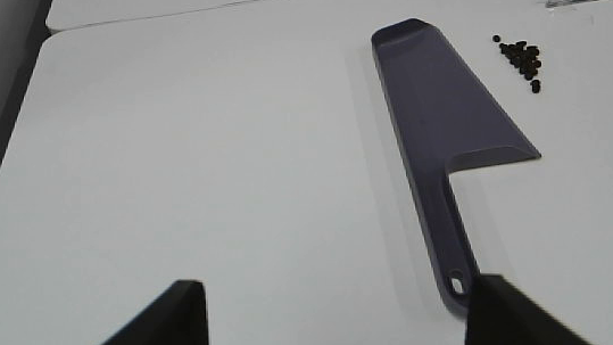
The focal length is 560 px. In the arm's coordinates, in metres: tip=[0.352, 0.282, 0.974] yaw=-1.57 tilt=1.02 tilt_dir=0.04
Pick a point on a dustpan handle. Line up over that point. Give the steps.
Dustpan handle: at (455, 264)
Going straight down, the gripper lands: below the picture
Gap right in the picture ≈ 0.077 m
Gap up in the picture ≈ 0.142 m
Picture right, in the arm's axes = (cos(yaw), sin(yaw)) = (cos(-1.57), sin(-1.57)) = (0.001, -1.000)
Picture up, in the arm's axes = (-sin(yaw), cos(yaw)) = (1.000, 0.001)
Move = gap right * picture right + gap up * picture up = 0.077 * (0.001, -1.000) + 0.142 * (1.000, 0.001) = (0.142, -0.077) m
Goal = tip + move = (0.352, 0.282) + (0.142, -0.077) = (0.494, 0.205) m
Distance to move = sqrt(0.142^2 + (-0.077)^2) = 0.162 m
Lined up before the move (within 0.02 m)? 0.162 >= 0.02, so no
